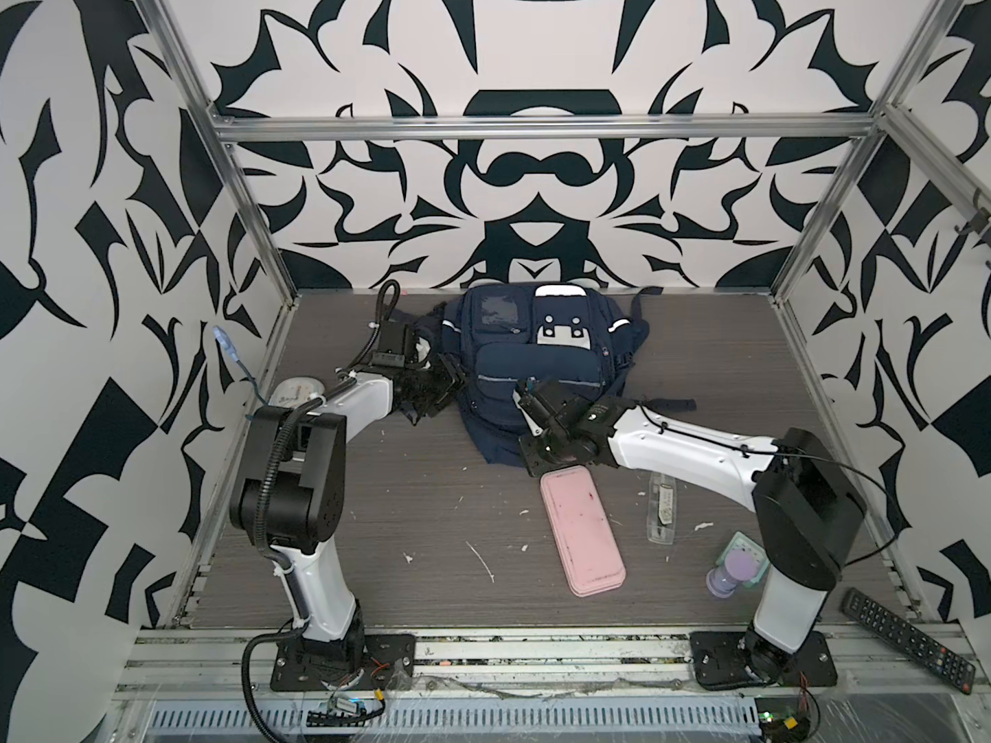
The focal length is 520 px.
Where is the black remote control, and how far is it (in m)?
(887, 625), 0.777 m
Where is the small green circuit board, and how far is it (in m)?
(790, 730), 0.717 m
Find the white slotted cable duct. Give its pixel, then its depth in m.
(670, 712), 0.723 m
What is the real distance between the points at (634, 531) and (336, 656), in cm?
48.7
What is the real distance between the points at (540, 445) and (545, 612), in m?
0.265
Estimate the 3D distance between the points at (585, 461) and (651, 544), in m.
0.323
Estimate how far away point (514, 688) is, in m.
0.743
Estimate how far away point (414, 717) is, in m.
0.715
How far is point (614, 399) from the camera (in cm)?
66.6
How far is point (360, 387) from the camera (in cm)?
65.7
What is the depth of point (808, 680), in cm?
73.8
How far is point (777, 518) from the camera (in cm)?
47.2
